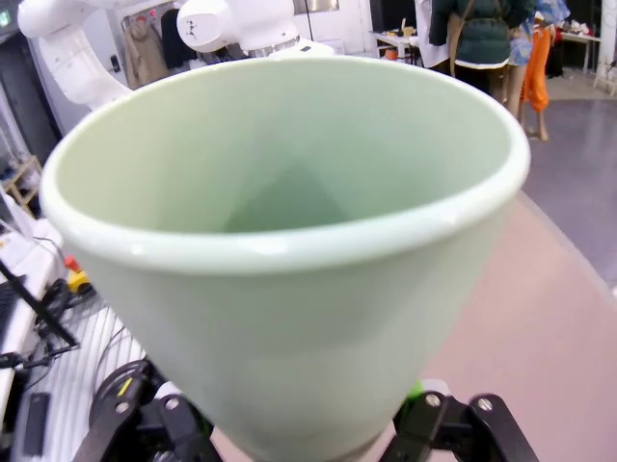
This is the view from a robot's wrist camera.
Along the viewing direction, how far away is point [607, 184]?
=> 6.0 ft
Quick one: point [109, 423] or point [103, 85], which is farther out from the camera?
=> point [103, 85]
I need the actual distance from point [607, 184] to point [545, 88], not the on-screen one.
=> 2.9 ft
